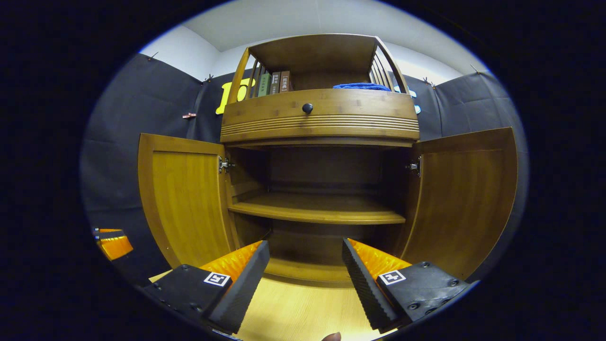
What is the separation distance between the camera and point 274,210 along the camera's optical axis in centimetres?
43.3

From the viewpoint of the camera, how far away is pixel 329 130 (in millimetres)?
315

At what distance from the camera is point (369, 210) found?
0.426 meters

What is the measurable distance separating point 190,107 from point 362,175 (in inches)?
45.77

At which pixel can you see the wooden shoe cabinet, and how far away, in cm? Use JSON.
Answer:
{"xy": [319, 121], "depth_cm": 32.1}

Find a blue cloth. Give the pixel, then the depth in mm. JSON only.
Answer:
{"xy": [362, 86], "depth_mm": 380}

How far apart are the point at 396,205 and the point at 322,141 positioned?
0.331 meters

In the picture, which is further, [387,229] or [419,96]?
[419,96]

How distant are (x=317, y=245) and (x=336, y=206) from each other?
1.115ft

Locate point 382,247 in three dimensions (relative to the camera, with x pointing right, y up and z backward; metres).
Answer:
(0.304, -0.323, -0.472)

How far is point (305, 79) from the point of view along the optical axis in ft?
2.264

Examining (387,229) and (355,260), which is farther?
(387,229)

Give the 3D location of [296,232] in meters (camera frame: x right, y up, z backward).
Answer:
(-0.040, -0.353, -0.761)

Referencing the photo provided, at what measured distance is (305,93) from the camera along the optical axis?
0.329 meters

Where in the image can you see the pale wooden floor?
[303,310]

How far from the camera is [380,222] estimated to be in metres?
0.343

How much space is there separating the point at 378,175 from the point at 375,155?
0.111 metres

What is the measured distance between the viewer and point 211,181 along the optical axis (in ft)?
1.122

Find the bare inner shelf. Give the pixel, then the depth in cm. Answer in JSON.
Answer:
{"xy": [317, 211], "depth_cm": 43.0}

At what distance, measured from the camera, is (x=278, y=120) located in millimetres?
339
